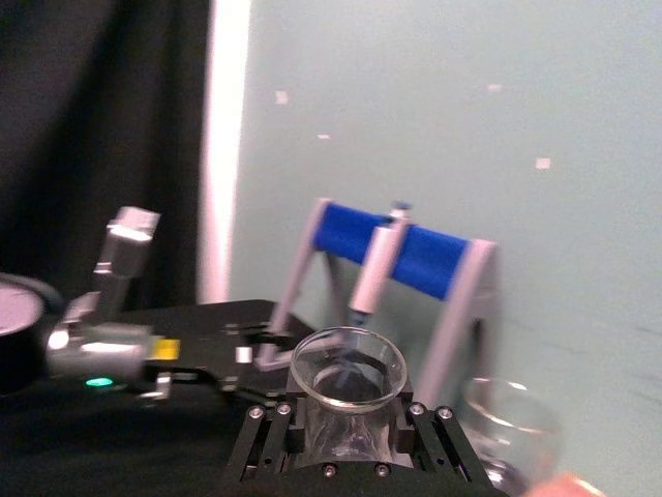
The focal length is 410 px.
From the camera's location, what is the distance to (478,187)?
0.515m

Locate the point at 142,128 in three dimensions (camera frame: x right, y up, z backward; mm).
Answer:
(-429, 276, -933)

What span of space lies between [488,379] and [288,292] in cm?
30.9

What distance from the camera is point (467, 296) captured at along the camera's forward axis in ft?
1.326

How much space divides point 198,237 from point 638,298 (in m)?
0.949

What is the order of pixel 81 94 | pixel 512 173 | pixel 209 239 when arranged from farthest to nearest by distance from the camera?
1. pixel 209 239
2. pixel 81 94
3. pixel 512 173

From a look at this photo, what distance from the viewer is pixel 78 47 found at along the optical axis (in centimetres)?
83.2

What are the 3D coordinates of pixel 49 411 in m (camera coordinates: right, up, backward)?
(-0.328, -0.191, -0.474)

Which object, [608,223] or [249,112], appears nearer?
[608,223]

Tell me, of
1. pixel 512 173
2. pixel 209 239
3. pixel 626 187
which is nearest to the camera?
pixel 626 187

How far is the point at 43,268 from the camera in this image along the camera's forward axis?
35.70 inches

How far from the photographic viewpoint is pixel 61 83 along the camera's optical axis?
83.5 cm

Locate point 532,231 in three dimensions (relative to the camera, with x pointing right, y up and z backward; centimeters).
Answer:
(23.2, 2.0, -46.1)

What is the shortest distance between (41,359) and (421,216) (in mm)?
477

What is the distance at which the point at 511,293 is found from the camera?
48.3cm

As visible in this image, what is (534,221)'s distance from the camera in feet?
1.506

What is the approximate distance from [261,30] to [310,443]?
1025 millimetres

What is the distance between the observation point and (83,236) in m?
0.930

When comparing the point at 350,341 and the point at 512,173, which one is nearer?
the point at 350,341

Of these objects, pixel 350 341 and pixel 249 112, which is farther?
pixel 249 112

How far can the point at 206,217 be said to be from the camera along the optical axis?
1087 mm

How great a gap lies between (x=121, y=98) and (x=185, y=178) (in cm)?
22.4

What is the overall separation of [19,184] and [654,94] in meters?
1.056
